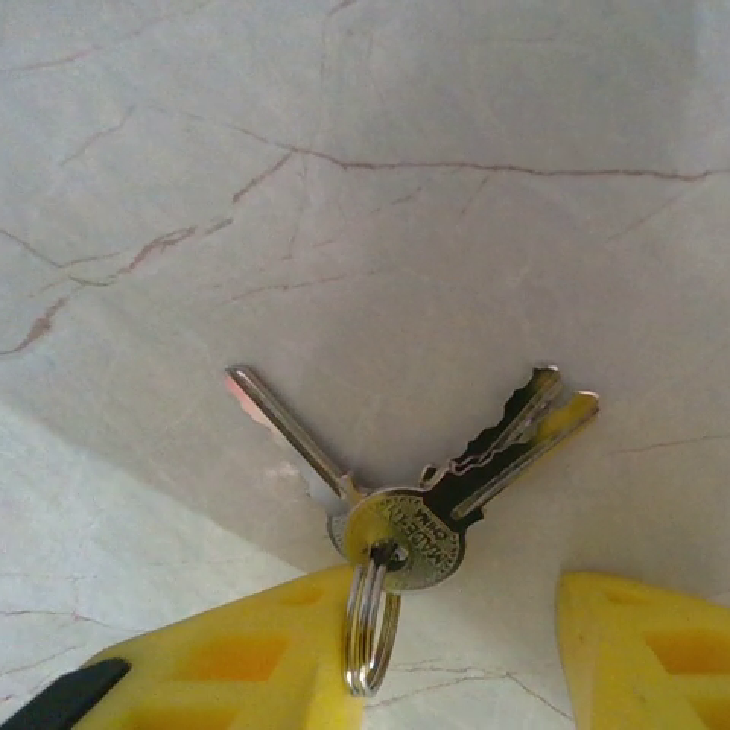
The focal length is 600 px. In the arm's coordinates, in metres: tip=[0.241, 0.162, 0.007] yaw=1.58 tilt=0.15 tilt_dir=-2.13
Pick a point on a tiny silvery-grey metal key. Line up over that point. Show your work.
Tiny silvery-grey metal key: at (426, 520)
Going straight down, the gripper lands at: (465, 589)
Offset right in the picture ≈ -0.005 m
Offset up in the picture ≈ 0.016 m
Picture right, in the arm's axes = (cos(yaw), sin(yaw)) = (cos(1.58), sin(1.58)) = (-0.009, 1.000)
Picture up, in the arm's axes = (-sin(yaw), cos(yaw)) = (-1.000, -0.009)
Move = offset right × picture right + offset up × picture up = -0.005 × (-0.009, 1.000) + 0.016 × (-1.000, -0.009) = (-0.016, -0.005) m
Goal = tip + move = (0.241, 0.162) + (-0.016, -0.005) = (0.225, 0.157) m
Length of the move = √((-0.016)² + (-0.005)²) = 0.017 m
Lined up before moving (within 0.02 m)? 0.017 < 0.02, so yes
